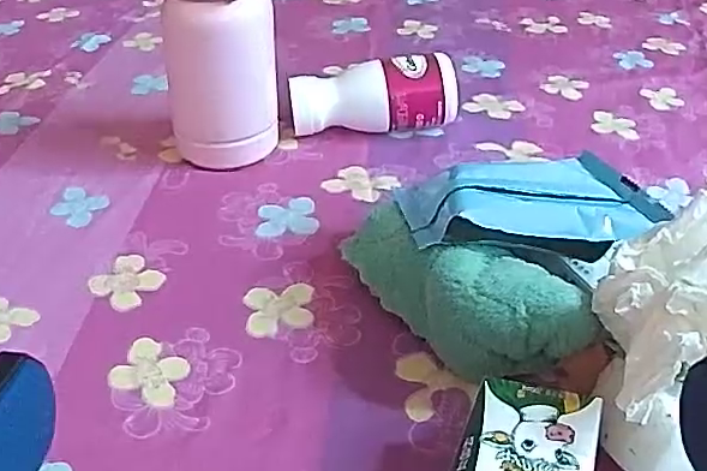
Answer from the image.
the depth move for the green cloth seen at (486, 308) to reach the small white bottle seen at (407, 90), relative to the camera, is farther
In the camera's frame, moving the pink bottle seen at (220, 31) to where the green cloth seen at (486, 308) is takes 131 millimeters to the right, 131 millimeters down and 119 millimeters back.
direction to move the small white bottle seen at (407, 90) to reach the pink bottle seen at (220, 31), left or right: left
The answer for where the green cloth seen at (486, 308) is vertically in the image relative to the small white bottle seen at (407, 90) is down.
